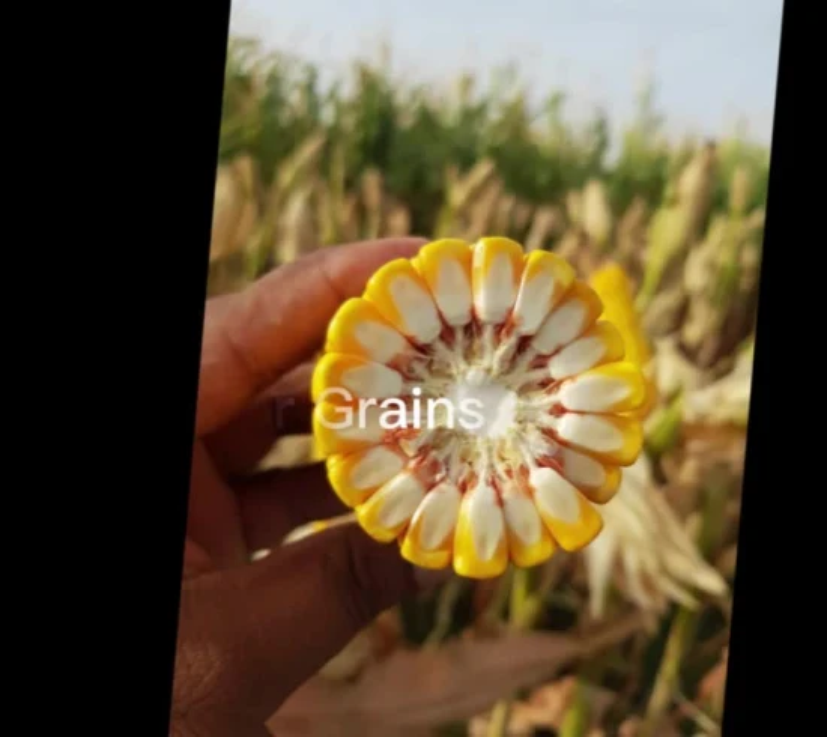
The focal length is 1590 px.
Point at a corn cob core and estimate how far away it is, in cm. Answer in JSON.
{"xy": [475, 406], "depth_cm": 24.0}
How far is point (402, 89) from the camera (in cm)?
24.9
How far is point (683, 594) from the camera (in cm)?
24.5
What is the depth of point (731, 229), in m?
0.247
